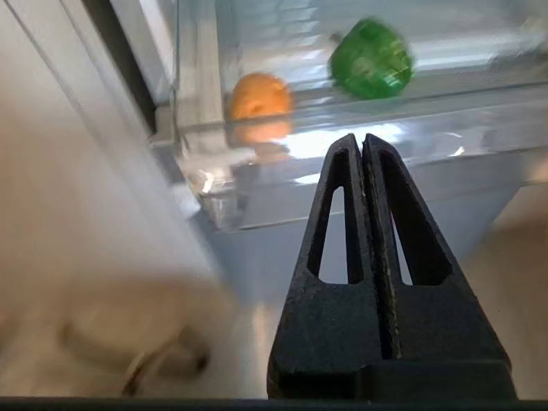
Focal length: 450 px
**From this photo, how wide is the pepper?
[A] 46 mm
[B] 183 mm
[C] 92 mm**
[C]

